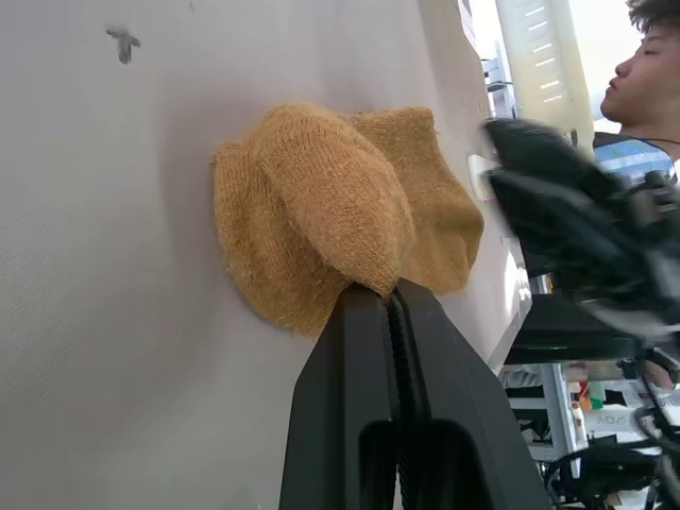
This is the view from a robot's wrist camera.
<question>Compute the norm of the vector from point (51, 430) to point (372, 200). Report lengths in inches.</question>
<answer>3.0 inches</answer>
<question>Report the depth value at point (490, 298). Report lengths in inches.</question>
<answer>14.5 inches</answer>
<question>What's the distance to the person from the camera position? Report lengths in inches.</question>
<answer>32.1 inches</answer>
